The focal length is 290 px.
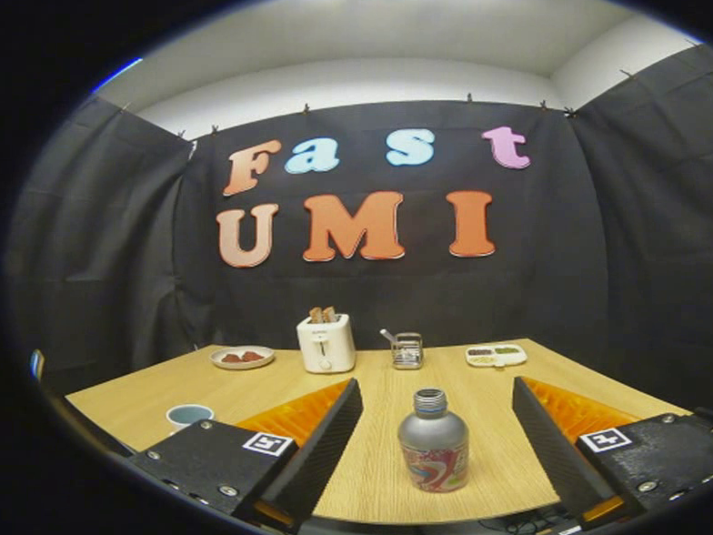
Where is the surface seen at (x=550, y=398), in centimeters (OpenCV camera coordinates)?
(8.4, 7.0, 9.8)

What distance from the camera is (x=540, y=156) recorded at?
952 mm

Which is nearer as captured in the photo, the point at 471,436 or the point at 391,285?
the point at 471,436

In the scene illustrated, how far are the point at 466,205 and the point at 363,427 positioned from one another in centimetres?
90.2

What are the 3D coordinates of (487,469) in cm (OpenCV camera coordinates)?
(14.8, 30.7, 26.5)

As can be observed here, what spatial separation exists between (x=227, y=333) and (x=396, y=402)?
947mm

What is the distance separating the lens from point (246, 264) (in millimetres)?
1198

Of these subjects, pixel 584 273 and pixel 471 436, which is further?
pixel 584 273

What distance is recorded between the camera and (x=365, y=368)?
2.727ft

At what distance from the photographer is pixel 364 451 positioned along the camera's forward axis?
36.4 cm

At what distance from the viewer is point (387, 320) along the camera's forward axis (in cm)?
104.1

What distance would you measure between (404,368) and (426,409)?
58.8cm

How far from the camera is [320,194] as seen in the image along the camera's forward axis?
1136mm

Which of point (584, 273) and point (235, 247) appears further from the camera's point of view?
point (235, 247)

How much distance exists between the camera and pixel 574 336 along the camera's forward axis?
0.851 metres

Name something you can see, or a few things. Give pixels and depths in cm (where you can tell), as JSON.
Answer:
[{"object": "pale blue cup", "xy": [189, 415]}, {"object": "wooden table", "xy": [465, 396], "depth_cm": 53.4}, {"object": "white divided tray", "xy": [496, 355], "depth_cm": 72.7}, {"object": "white toaster", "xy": [325, 343], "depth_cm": 76.3}, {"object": "short silver metal bottle", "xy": [434, 443], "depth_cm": 19.6}, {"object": "small wire holder", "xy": [407, 351]}]

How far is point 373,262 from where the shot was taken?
42.05 inches

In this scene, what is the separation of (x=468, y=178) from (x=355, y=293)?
656 mm
